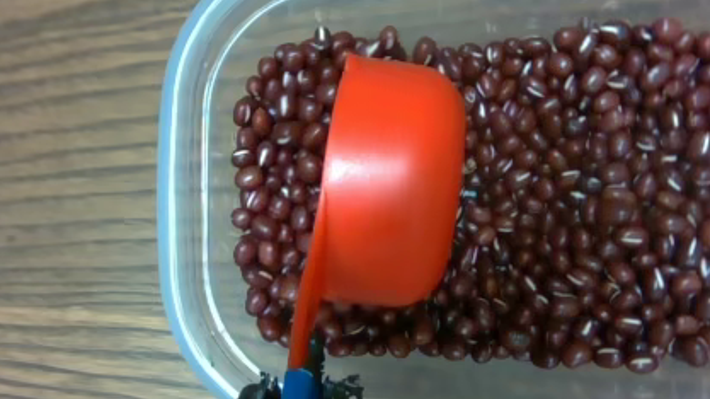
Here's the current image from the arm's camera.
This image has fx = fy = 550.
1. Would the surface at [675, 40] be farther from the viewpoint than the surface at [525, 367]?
no
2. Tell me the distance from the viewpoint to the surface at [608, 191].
15.4 cm
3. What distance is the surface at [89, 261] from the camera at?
19.8 cm
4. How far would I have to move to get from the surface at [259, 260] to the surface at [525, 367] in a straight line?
9.7 cm
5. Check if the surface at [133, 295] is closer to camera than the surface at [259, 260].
no
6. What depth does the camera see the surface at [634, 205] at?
15.2 cm
